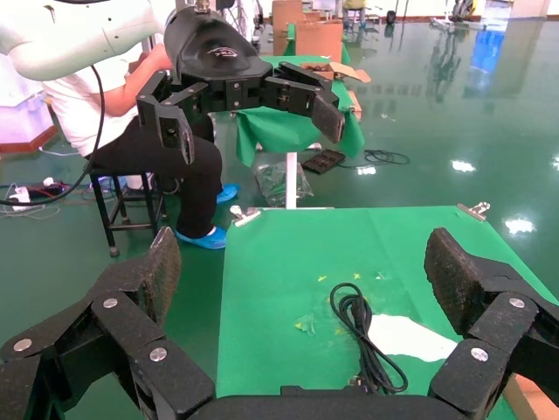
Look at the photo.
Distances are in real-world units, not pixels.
The estimated distance from the spot at <274, 321> to the spot at <558, 67> is 5.2 metres.
Taking depth into account, the spot at <139, 140> and the spot at <532, 245> are 1.9 metres apart.
Between the spot at <494, 137> and the spot at <274, 321>, the greater distance from the camera belongs to the spot at <494, 137>.
The distance from the camera to the spot at <139, 140> comes out to 1.5 metres.
